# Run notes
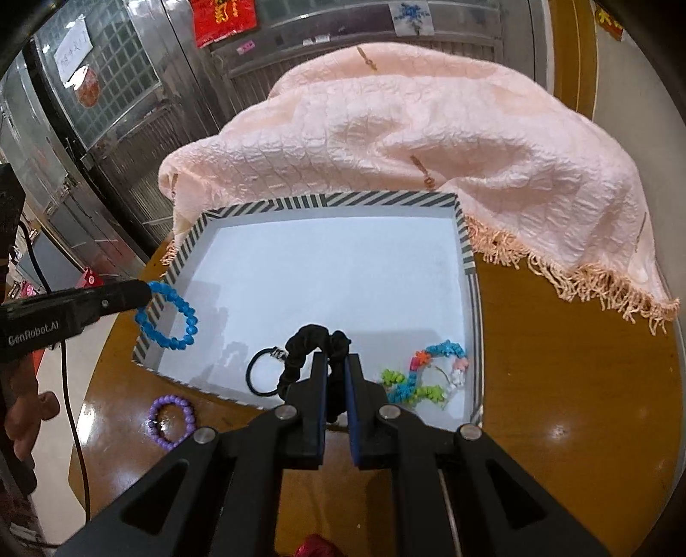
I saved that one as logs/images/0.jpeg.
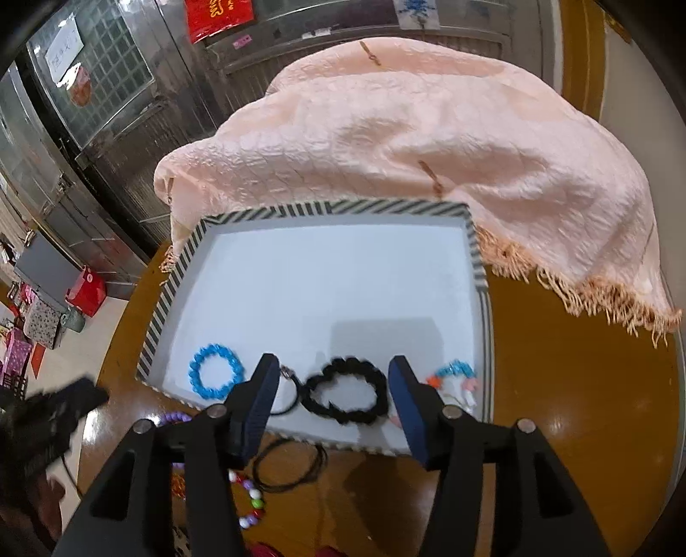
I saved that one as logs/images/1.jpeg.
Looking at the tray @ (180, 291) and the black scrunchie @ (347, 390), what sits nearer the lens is the black scrunchie.
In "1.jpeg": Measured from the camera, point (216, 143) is 283 millimeters away.
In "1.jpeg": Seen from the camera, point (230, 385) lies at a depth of 223 millimeters.
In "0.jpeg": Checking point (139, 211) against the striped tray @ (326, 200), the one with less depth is the striped tray @ (326, 200).
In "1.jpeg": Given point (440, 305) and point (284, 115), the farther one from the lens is point (284, 115).
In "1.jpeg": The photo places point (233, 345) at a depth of 250 millimeters.
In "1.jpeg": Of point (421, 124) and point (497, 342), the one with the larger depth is point (421, 124).
